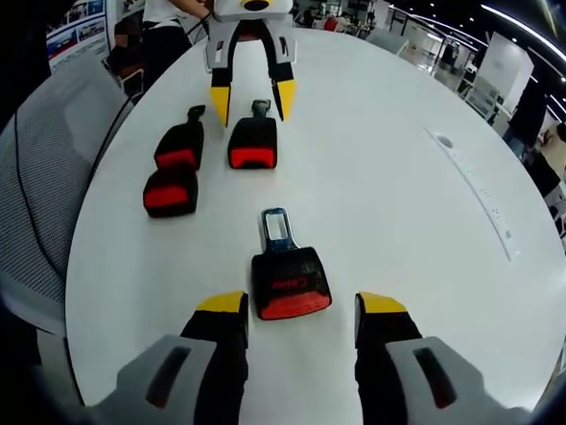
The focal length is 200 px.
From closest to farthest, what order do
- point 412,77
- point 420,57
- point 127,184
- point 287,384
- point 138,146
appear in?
point 287,384, point 127,184, point 138,146, point 412,77, point 420,57

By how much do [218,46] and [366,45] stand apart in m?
1.15

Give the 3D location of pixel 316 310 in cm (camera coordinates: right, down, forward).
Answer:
(2.1, 6.4, 12.0)

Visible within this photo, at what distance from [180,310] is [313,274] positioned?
0.344ft

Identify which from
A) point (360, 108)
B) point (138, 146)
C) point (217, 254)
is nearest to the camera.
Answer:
point (217, 254)

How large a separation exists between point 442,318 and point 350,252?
120 millimetres

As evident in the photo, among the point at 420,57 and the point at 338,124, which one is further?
the point at 420,57

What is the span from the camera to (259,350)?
119 millimetres

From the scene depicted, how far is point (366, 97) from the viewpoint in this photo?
1.151ft

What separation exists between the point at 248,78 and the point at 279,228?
378 mm

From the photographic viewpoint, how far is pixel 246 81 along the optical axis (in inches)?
14.24

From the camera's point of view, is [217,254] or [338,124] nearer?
[217,254]

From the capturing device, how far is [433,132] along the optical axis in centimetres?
31.4

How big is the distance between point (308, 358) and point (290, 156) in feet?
0.66

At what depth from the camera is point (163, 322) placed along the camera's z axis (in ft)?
0.40

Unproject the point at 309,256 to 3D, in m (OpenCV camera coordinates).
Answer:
(0.017, 0.029, 0.131)

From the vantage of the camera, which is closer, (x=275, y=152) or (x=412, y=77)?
(x=275, y=152)

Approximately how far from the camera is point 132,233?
16.1 cm

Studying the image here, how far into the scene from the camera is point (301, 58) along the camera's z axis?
18.69 inches

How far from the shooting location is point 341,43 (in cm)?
69.9

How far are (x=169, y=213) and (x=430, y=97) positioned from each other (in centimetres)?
73.1

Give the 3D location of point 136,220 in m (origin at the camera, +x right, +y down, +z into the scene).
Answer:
(-0.150, 0.008, 0.169)

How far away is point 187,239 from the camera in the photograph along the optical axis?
0.16 m
